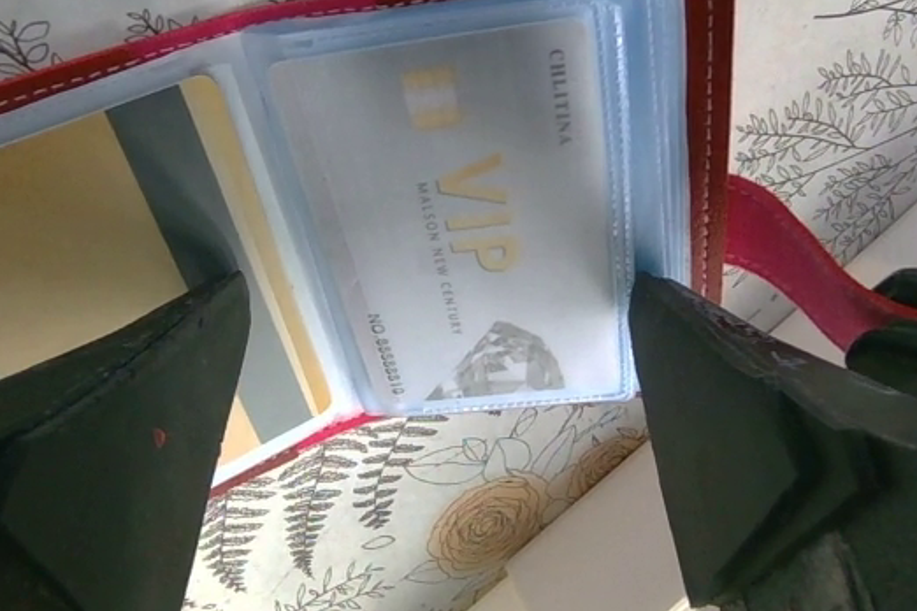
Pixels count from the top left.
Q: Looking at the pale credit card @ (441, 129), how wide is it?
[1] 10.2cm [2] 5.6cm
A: 2
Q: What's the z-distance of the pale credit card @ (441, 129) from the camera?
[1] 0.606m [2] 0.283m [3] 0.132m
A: 3
